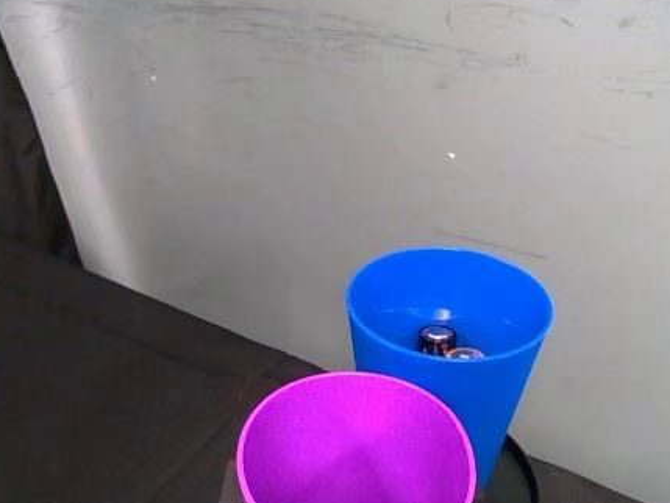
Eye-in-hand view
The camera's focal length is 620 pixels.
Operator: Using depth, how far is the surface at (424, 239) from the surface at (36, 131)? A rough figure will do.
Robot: I'd say 55 cm.
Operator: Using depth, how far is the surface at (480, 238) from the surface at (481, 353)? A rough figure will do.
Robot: I'd say 45 cm.
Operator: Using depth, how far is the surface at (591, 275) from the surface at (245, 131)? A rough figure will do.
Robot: I'd say 42 cm.
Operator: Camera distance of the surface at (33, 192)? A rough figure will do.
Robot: It's 85 cm away.
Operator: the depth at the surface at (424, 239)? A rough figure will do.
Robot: 69 cm or so.
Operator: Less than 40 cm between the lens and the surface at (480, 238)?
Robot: Nope.
